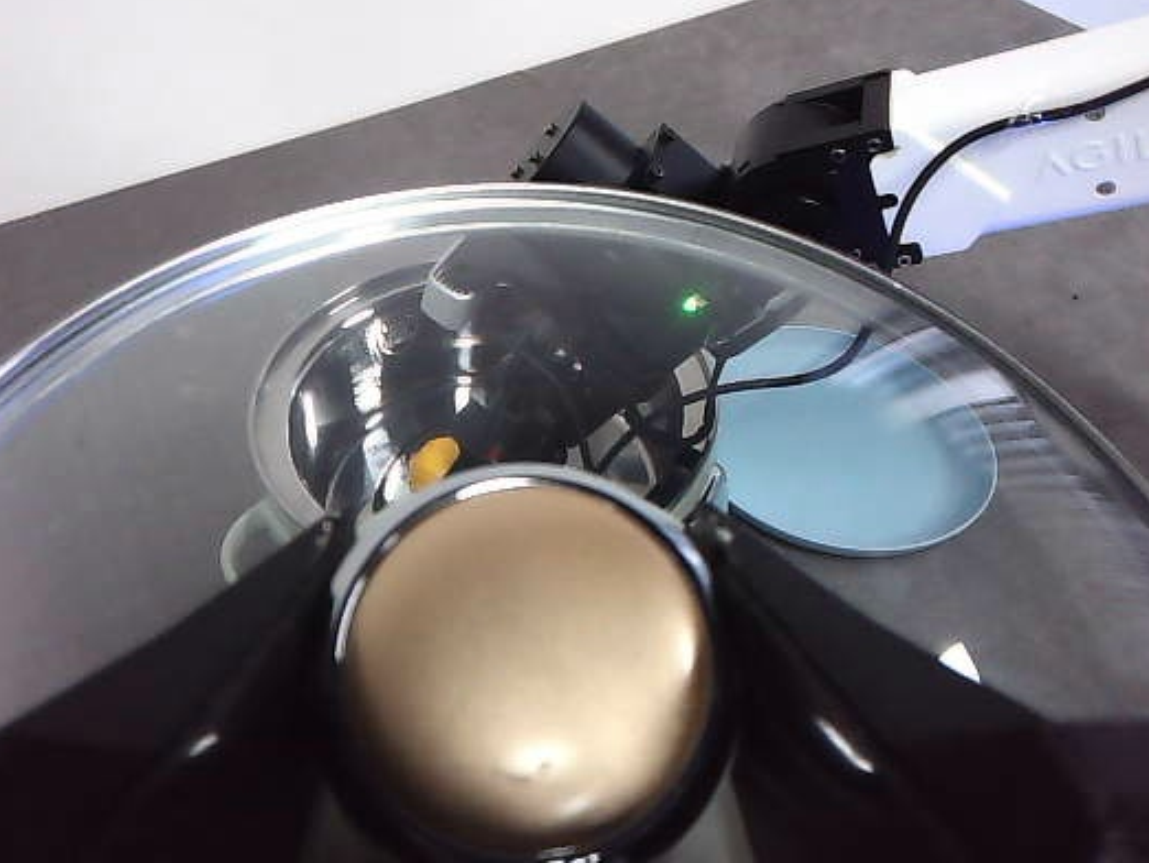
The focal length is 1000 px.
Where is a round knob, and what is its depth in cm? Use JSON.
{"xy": [529, 652], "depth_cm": 10.2}
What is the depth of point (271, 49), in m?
0.89
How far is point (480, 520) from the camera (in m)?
0.11
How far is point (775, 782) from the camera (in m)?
0.10
